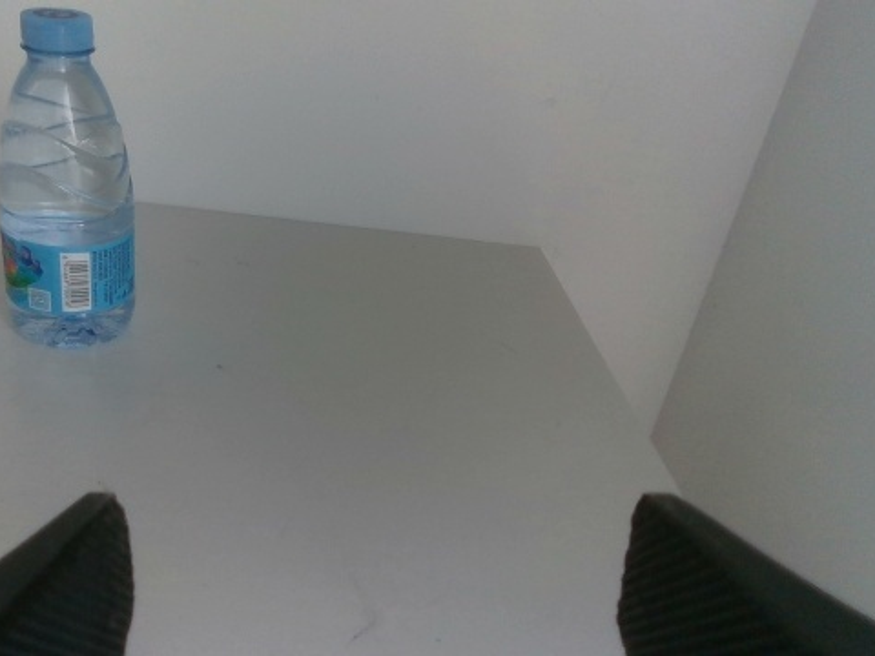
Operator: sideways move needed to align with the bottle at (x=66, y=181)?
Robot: Left: 14.0 centimeters.
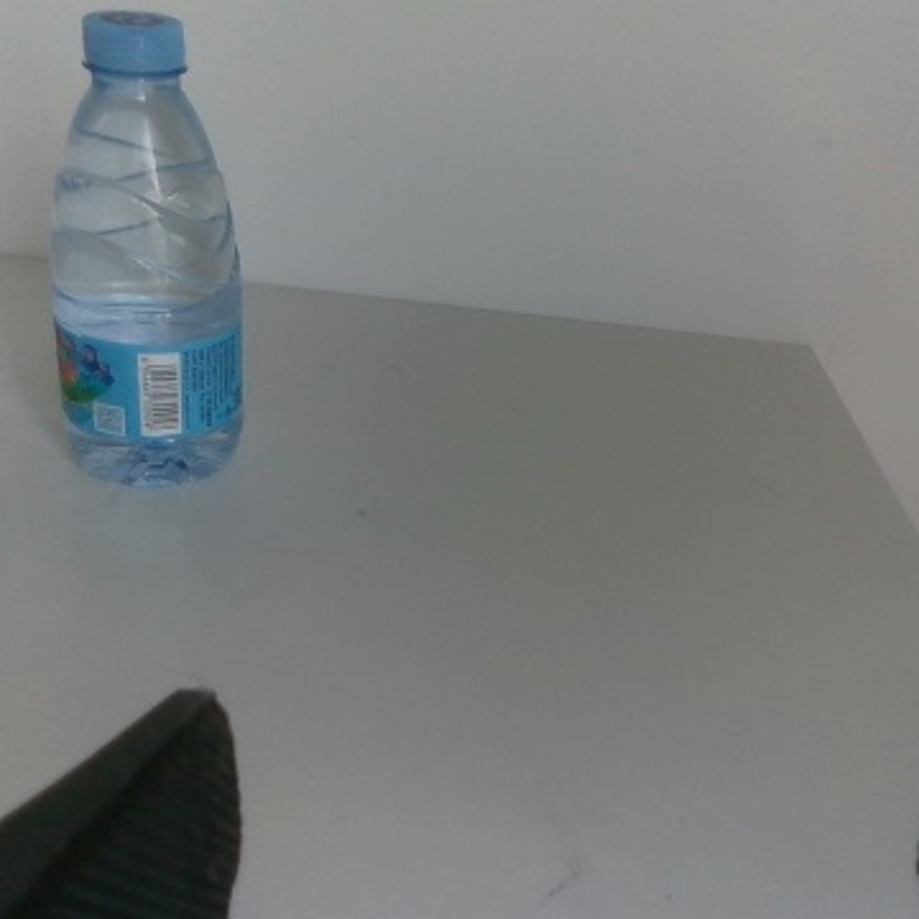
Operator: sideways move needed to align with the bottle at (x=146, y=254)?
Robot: Left: 14.0 centimeters.
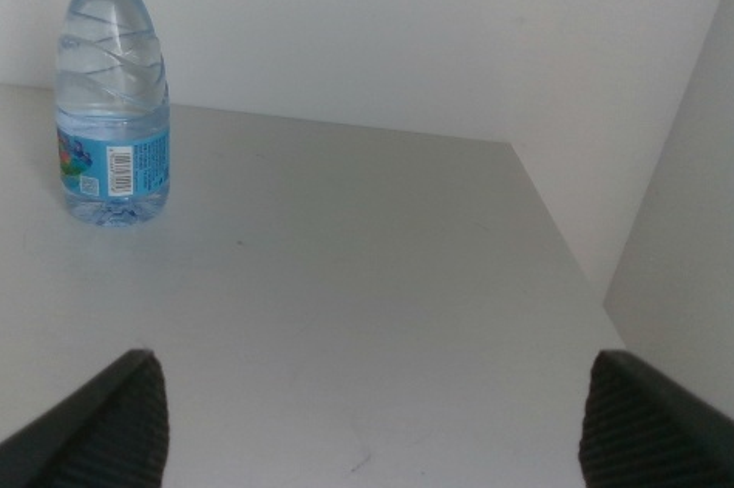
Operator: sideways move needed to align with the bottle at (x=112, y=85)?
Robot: Left: 14.1 centimeters.
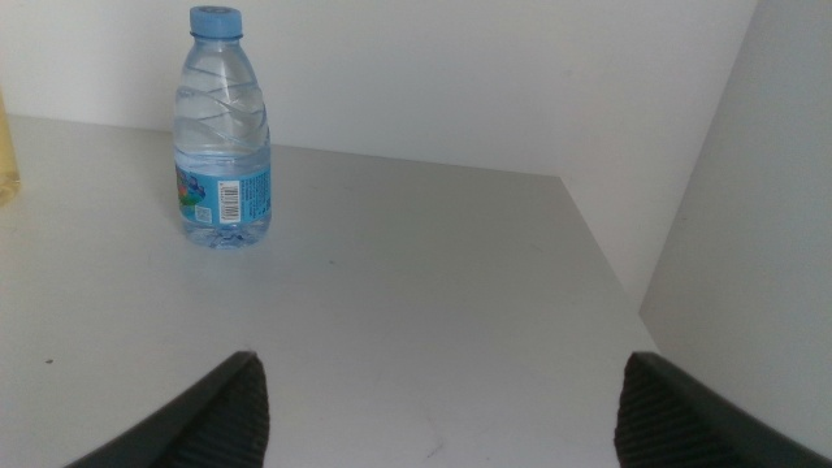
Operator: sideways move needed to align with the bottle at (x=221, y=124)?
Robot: Left: 13.9 centimeters.
